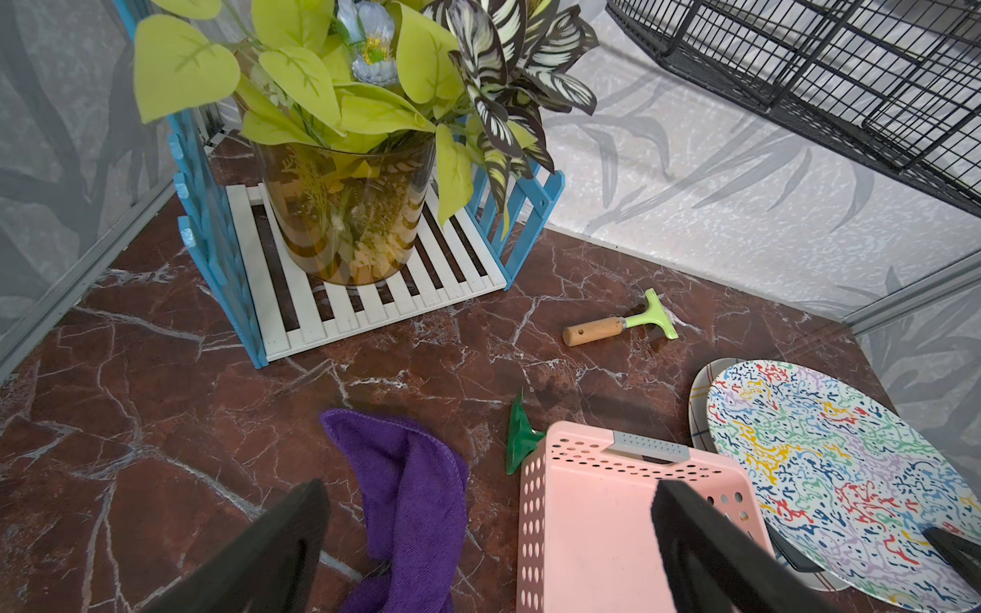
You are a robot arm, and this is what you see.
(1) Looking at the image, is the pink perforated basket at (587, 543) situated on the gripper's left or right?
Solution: right
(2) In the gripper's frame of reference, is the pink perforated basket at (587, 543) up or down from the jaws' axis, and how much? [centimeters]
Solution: 25 cm down
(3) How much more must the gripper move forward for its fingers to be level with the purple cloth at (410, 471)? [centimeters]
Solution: roughly 14 cm
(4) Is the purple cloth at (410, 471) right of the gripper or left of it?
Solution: left
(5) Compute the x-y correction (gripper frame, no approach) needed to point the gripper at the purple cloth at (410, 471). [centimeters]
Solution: 7 cm left / 16 cm down
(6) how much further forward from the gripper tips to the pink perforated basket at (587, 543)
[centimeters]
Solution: roughly 13 cm
